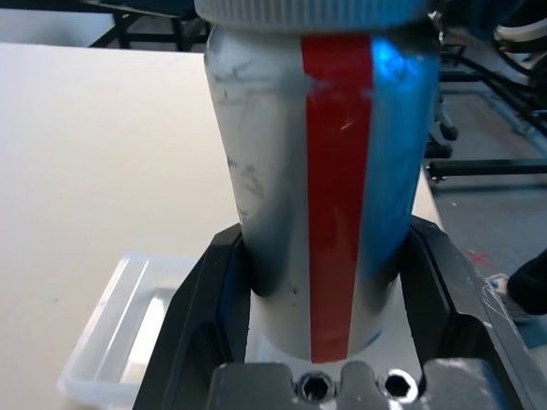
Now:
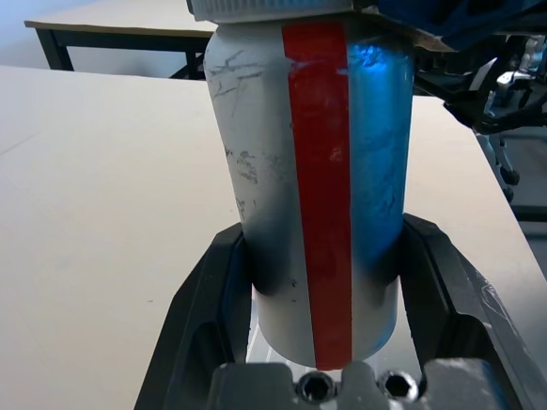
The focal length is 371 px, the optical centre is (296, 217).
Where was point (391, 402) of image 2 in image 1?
on the gripper
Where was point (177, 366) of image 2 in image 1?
on the gripper
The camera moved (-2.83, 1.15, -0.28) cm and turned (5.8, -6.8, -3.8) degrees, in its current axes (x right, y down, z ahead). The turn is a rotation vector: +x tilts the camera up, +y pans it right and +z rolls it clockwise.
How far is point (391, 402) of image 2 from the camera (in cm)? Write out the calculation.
Match in image 1: it moves with the camera, so can't triangulate
Depth by eye: about 5.6 cm
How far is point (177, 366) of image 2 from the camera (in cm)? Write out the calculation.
Match in image 1: it moves with the camera, so can't triangulate
Depth by eye: about 7.0 cm
